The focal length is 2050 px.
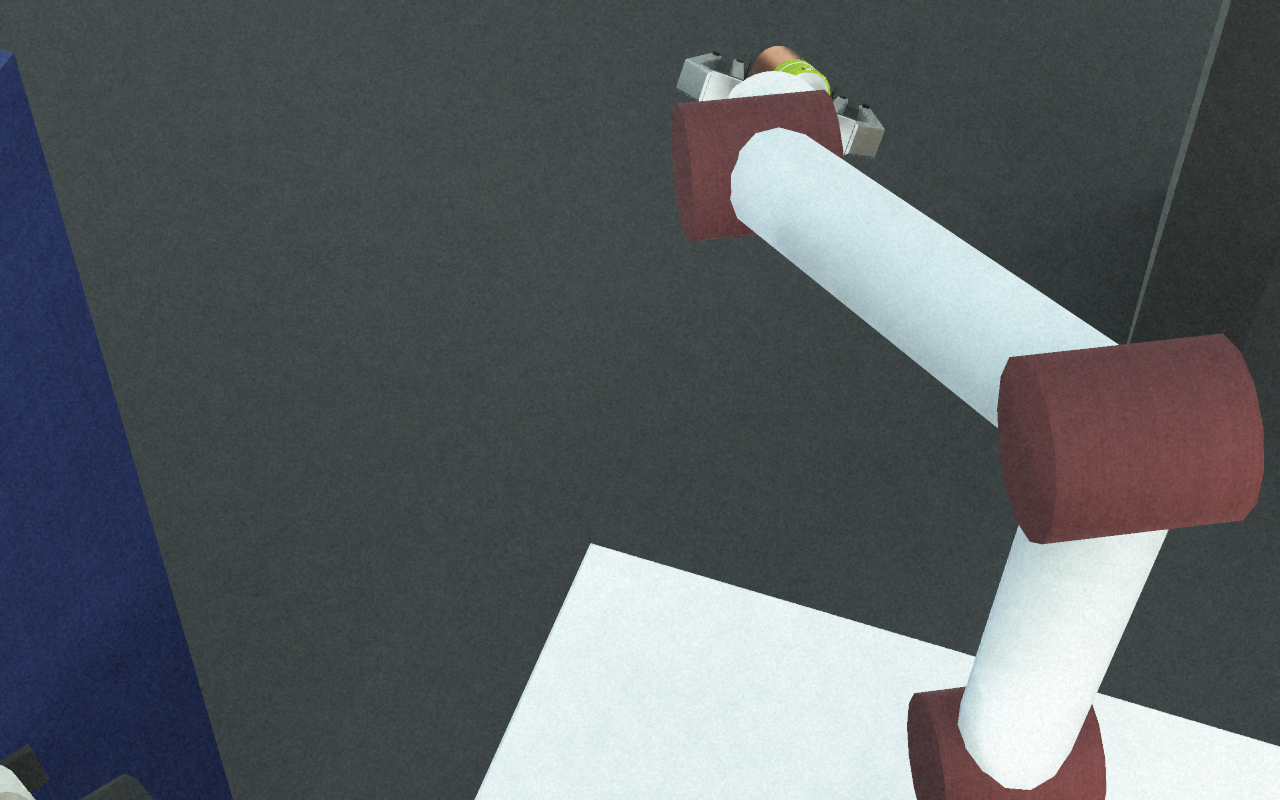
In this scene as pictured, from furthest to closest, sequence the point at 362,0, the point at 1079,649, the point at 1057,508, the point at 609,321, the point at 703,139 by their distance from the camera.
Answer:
the point at 362,0
the point at 609,321
the point at 703,139
the point at 1079,649
the point at 1057,508

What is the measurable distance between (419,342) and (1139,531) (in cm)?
173.5

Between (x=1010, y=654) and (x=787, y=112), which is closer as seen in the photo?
(x=1010, y=654)

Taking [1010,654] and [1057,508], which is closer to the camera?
[1057,508]

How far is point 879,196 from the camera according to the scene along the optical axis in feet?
2.98

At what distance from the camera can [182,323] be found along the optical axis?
2.43 metres

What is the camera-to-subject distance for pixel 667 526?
2.25 m

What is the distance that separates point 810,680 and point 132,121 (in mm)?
1703

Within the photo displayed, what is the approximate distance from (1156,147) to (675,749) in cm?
167.3

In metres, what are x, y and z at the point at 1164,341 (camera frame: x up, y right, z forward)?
(0.021, 0.189, 0.739)

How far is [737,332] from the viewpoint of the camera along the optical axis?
242.7cm

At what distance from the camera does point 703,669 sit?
1220mm

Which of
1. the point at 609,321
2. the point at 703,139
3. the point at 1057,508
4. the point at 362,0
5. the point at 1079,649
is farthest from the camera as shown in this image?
the point at 362,0

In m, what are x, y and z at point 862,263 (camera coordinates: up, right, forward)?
(0.058, 0.095, 0.876)

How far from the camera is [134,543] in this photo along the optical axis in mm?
1452

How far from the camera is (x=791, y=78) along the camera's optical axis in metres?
1.13

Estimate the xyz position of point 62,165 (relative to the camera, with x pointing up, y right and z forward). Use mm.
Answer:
(297, -731, 2594)

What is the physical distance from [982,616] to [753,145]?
50.09 inches

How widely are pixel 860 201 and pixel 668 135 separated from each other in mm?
1755

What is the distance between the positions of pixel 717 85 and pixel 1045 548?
0.48 m

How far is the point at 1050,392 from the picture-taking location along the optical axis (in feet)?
2.35

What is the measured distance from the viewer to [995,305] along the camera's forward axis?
2.619ft
